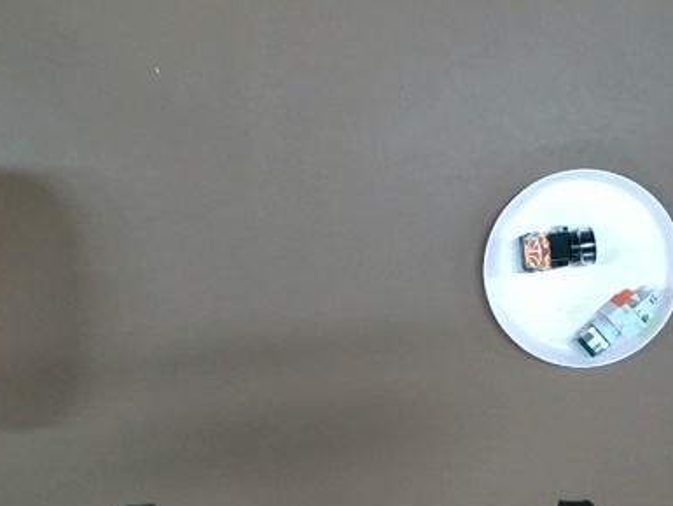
- camera depth of point (2, 499): 71.3 cm
- measured depth of point (55, 302): 69.2 cm
- point (6, 200) depth: 69.2 cm
- point (226, 344) depth from viewpoint: 67.3 cm
